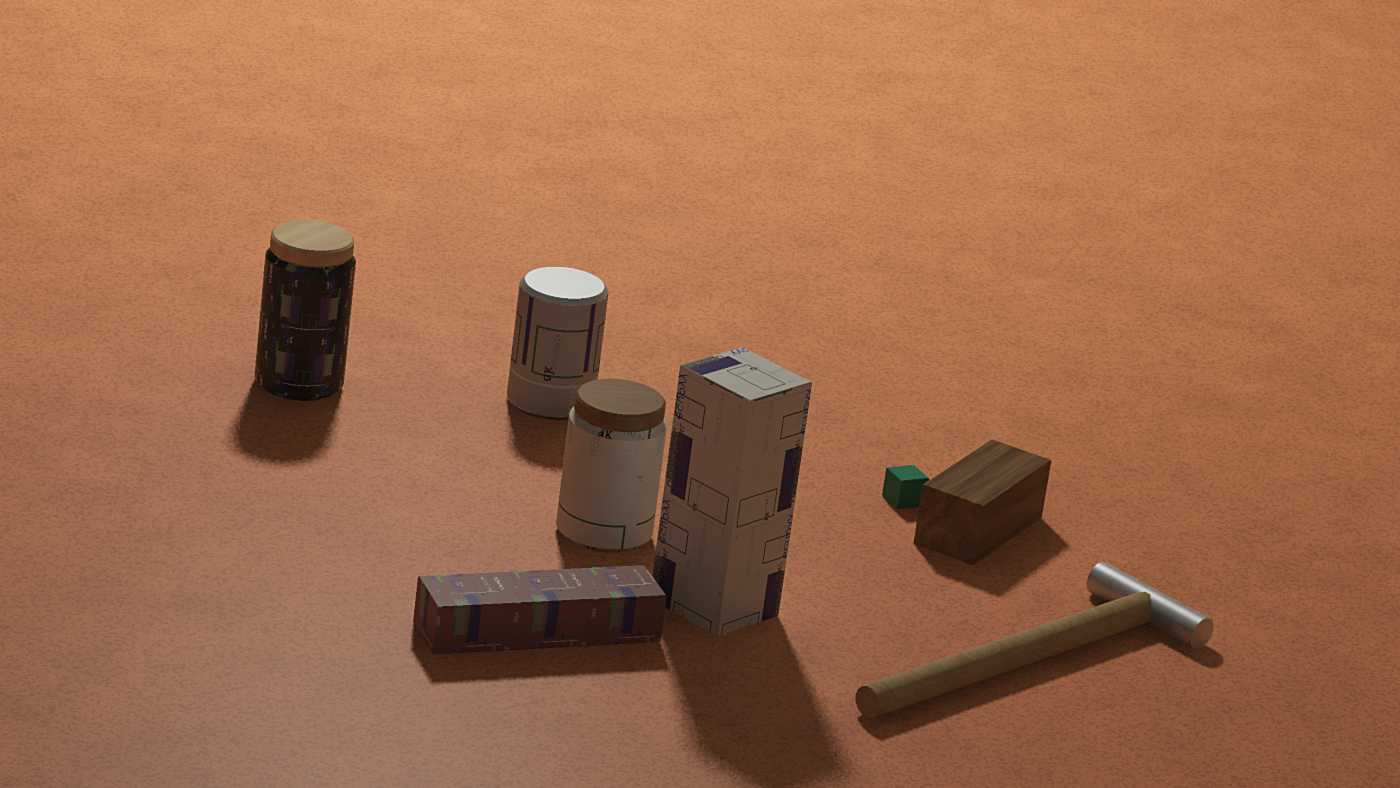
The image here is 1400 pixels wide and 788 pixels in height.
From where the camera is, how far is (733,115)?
447.5 cm

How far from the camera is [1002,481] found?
3625 millimetres

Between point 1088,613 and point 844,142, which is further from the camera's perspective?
point 844,142

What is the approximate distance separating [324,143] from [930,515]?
91.6 cm

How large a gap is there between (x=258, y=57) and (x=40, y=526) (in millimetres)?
1092

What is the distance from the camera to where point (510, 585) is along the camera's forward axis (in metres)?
3.376

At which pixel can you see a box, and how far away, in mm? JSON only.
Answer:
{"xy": [730, 489], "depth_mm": 3383}

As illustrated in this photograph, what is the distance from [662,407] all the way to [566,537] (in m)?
0.131

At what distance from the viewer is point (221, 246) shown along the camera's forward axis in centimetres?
400.8

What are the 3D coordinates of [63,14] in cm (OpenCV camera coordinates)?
(-63.4, -37.8, 450.3)

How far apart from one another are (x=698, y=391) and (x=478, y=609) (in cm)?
23.3

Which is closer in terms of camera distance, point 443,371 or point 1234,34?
point 443,371

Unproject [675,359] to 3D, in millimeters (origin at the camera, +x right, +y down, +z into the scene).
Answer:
(-21, -30, 3902)

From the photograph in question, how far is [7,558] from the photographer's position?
11.165 feet

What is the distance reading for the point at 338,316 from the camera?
3705 mm

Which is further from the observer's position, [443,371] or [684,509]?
[443,371]

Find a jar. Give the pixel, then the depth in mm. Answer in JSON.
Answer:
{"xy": [612, 465], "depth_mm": 3502}

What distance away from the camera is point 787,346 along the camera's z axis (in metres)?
3.959

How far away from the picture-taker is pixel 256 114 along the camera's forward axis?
4.316 metres
